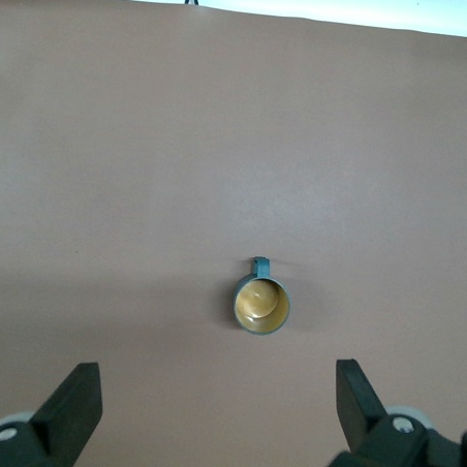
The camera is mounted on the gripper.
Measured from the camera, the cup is 64.6 centimetres away.
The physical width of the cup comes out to 8.5 centimetres.
